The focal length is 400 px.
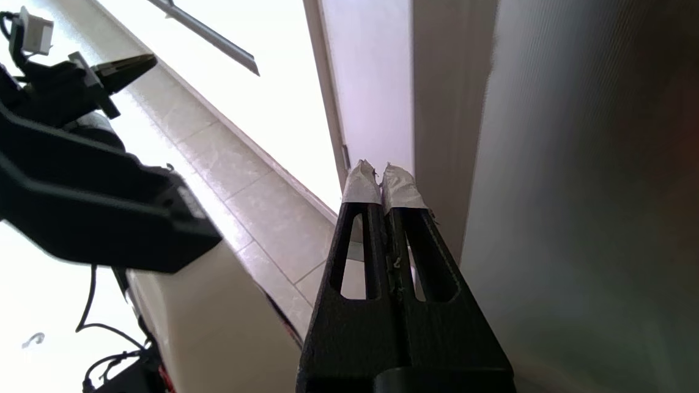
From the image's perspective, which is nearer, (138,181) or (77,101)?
(138,181)

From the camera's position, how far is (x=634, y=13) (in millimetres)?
276

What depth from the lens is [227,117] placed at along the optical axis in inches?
83.78

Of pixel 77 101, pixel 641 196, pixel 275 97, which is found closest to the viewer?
pixel 641 196

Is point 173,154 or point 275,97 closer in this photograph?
point 275,97

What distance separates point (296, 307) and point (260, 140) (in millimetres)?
792

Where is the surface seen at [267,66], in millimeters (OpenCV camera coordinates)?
(-266, -423, 1288)

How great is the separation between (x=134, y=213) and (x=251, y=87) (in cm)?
142.0

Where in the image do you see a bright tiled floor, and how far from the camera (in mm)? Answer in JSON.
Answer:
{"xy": [258, 204], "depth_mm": 1872}

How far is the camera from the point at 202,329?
28.4cm

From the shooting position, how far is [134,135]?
7.708ft

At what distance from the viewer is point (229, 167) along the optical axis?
206.8cm

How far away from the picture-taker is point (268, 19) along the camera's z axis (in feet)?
3.67

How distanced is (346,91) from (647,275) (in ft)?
2.62

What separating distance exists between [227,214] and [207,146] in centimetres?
50.7

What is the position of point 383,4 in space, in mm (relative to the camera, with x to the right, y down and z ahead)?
(65, -368, 759)

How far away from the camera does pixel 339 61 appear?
98.8cm

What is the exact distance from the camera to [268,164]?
200.4 centimetres
